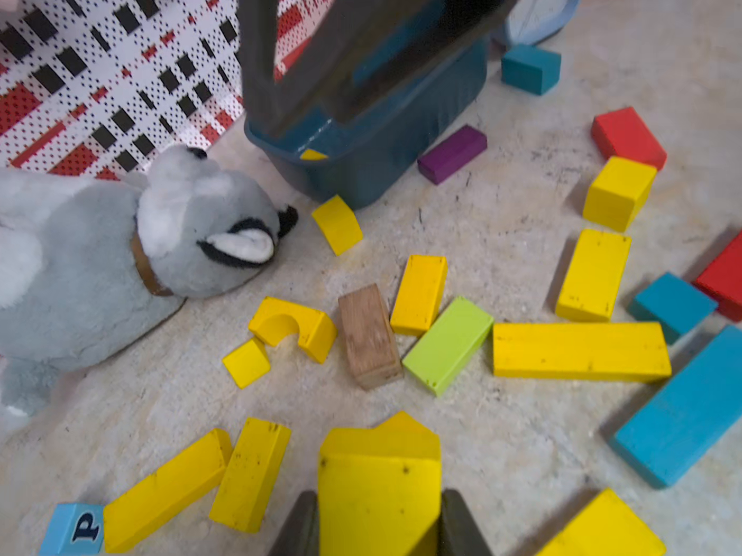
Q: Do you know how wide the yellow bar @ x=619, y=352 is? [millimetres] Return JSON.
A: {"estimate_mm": 31}
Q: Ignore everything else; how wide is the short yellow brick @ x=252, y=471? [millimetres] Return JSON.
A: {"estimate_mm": 33}
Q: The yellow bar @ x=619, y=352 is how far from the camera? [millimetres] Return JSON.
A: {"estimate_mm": 201}
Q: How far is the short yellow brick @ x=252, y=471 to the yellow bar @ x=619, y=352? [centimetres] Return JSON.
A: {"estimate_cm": 23.1}
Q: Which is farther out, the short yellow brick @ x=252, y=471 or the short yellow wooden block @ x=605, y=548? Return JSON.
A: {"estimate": "short yellow brick"}
